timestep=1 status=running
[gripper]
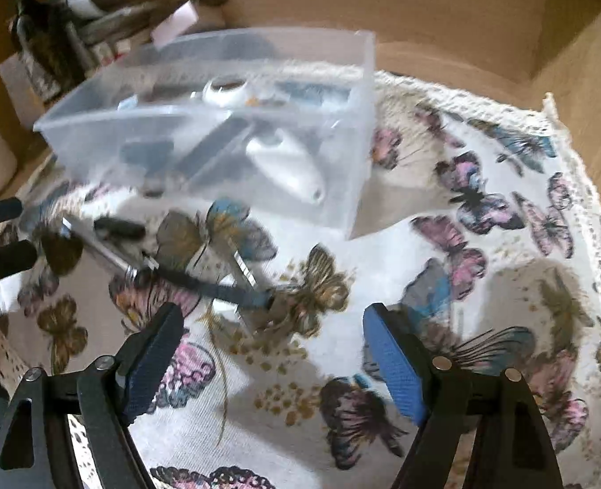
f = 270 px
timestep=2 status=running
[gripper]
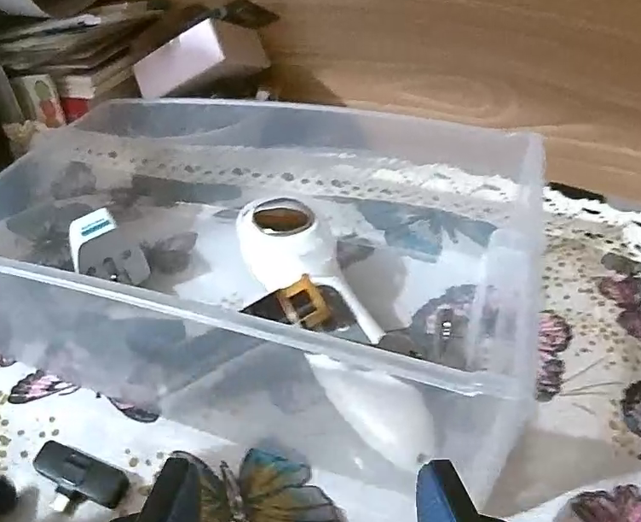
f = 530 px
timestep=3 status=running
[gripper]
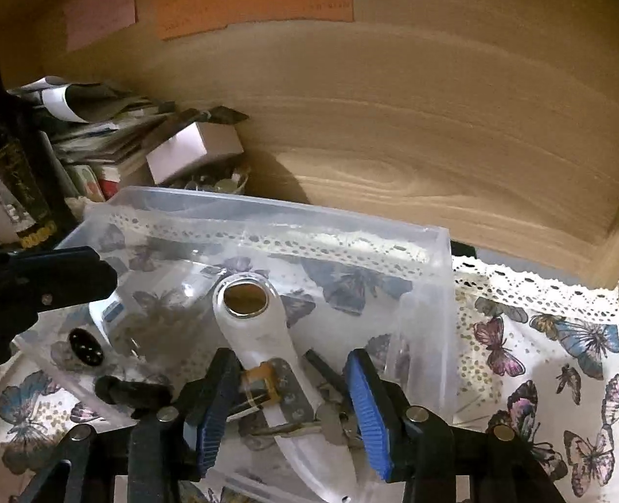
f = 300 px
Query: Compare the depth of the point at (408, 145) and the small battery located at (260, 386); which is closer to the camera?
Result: the small battery located at (260, 386)
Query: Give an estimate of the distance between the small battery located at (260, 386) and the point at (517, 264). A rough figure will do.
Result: roughly 250 mm
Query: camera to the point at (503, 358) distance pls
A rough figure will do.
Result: roughly 178 mm
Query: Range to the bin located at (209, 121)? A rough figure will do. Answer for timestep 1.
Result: roughly 109 mm
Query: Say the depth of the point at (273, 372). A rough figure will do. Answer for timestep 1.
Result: roughly 114 mm
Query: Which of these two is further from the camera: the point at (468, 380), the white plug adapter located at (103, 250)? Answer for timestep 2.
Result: the white plug adapter located at (103, 250)
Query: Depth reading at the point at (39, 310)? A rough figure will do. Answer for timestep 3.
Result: roughly 85 mm
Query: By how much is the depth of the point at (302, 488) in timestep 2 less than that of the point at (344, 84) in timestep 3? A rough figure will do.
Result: 68 mm
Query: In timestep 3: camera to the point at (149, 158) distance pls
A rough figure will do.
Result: roughly 260 mm
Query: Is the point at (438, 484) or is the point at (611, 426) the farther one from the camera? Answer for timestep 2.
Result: the point at (611, 426)
